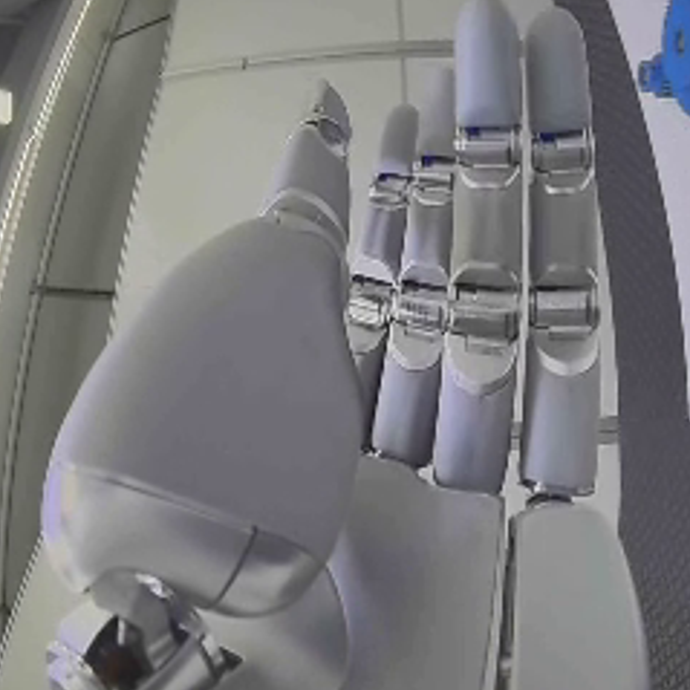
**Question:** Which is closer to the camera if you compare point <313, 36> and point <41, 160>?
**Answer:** That's point <313, 36>.

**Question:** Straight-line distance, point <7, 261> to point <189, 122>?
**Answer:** It comes to 1.07 m.

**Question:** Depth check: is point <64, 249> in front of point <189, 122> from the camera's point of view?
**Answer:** No

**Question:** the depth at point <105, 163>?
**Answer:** The camera is 1.47 m from point <105, 163>.

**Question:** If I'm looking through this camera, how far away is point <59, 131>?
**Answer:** Around 1.43 m.

